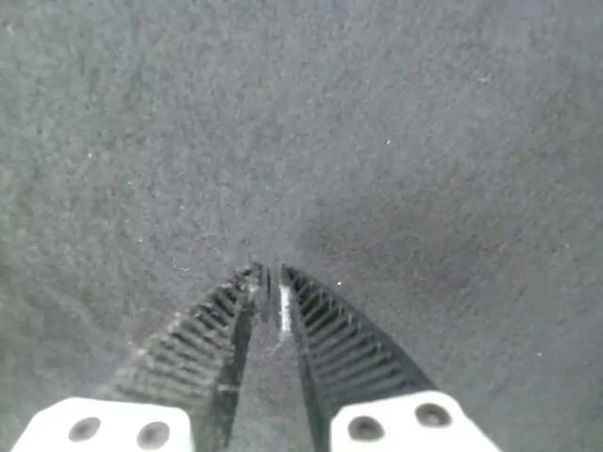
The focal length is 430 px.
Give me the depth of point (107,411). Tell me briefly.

Around 76 mm.

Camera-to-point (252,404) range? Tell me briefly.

Approximately 163 mm.

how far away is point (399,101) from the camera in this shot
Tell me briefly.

Roughly 121 mm from the viewpoint.

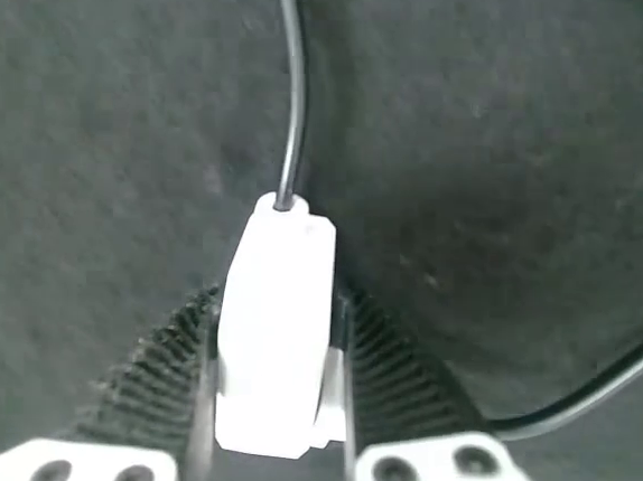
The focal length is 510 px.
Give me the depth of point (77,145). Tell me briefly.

Around 107 mm.

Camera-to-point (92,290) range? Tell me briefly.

Approximately 129 mm.

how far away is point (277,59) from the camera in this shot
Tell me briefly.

Roughly 97 mm from the viewpoint.

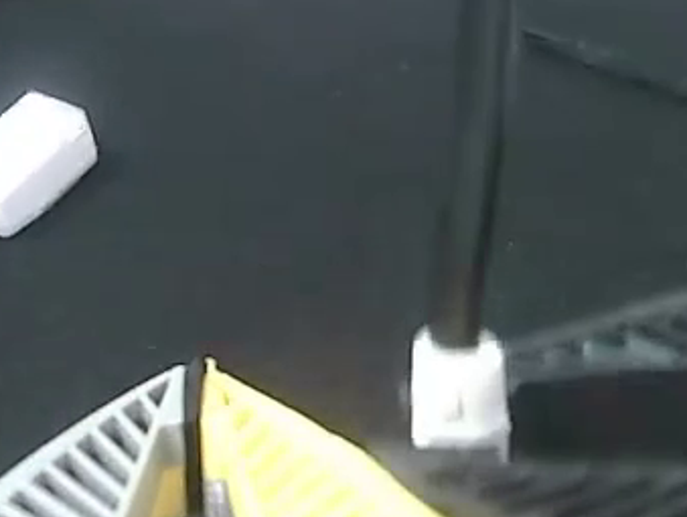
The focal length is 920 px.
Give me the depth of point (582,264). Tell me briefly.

Around 298 mm.

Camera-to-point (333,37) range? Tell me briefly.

Approximately 391 mm.

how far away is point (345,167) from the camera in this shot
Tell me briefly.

Roughly 331 mm from the viewpoint.

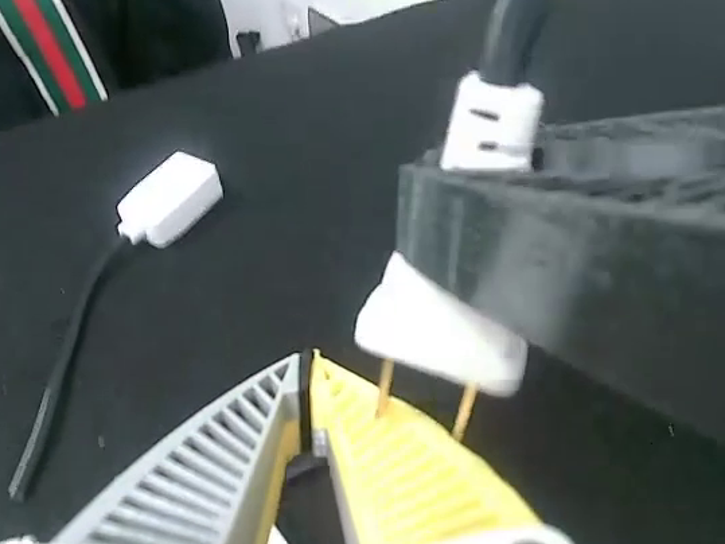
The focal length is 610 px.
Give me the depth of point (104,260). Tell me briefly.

Around 296 mm.

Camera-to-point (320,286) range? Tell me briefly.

Approximately 283 mm.

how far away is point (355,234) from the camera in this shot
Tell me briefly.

Roughly 307 mm from the viewpoint.

